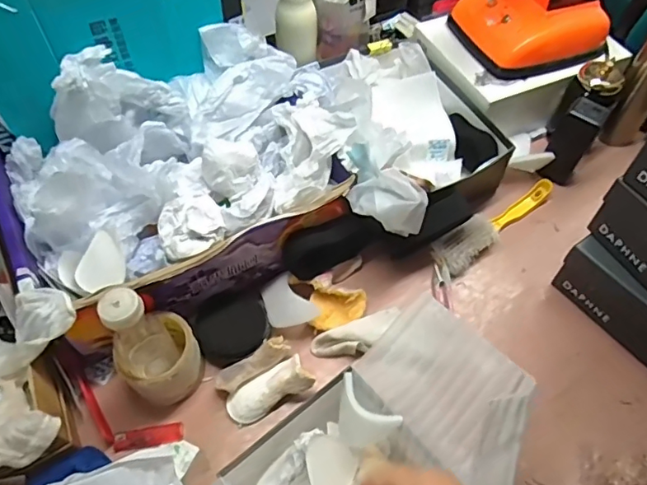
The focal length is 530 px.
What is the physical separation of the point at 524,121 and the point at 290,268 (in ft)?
1.66

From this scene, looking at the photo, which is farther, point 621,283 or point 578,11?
point 578,11

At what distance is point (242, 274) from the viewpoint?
2.306ft

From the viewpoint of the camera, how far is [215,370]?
673 mm

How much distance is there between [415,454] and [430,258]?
30.1 cm

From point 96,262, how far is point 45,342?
0.11 metres

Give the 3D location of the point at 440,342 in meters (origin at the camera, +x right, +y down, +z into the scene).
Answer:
(0.125, 0.107, 0.557)

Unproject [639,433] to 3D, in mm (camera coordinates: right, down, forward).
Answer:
(376, 228, 617)

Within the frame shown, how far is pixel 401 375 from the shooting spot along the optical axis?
563mm

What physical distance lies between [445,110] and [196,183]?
442 millimetres

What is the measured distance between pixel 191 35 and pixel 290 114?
170 millimetres

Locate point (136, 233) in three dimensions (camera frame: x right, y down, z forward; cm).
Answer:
(-22.6, -1.1, 64.2)

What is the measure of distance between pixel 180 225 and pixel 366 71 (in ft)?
1.46

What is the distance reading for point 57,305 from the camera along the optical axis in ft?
1.81

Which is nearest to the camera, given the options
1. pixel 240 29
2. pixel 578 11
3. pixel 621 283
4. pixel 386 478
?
pixel 386 478

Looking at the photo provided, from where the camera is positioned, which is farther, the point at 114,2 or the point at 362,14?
the point at 362,14

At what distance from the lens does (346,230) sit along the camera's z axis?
714 millimetres

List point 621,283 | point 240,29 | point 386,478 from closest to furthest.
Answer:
point 386,478 → point 621,283 → point 240,29

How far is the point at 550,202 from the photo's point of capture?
0.84 m

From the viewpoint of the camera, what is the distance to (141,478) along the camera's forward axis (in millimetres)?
515

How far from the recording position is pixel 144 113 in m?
0.71

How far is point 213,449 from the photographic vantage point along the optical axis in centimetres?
61.5
